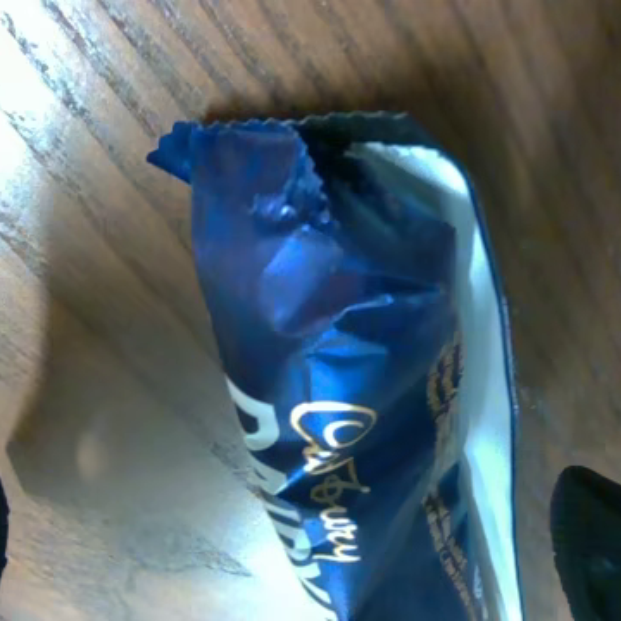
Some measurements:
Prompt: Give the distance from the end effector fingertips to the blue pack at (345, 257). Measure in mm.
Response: 59 mm.

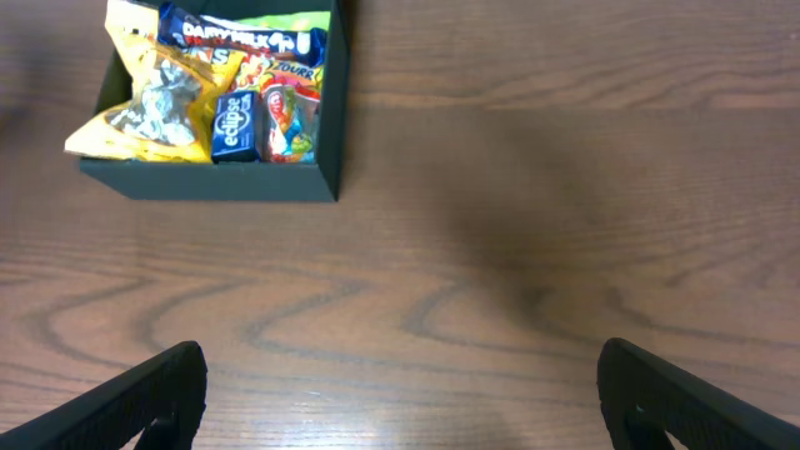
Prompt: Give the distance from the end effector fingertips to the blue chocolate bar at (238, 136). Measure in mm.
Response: 299 mm.

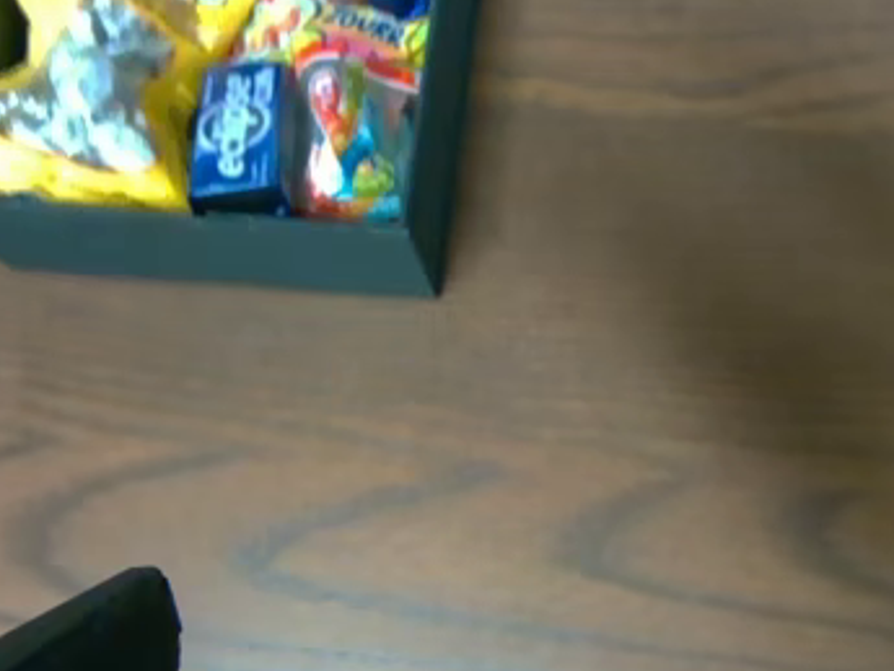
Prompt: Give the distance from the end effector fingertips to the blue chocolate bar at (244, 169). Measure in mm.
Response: 297 mm.

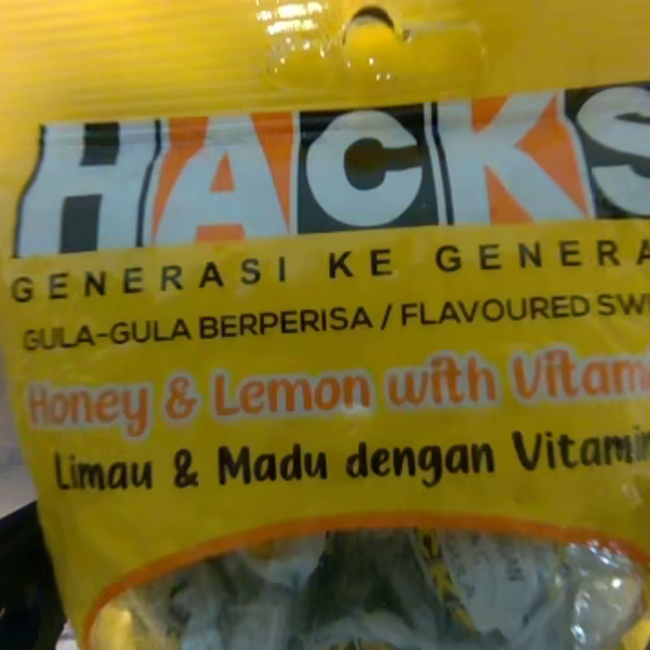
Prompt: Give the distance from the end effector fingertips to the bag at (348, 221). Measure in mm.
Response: 53 mm.

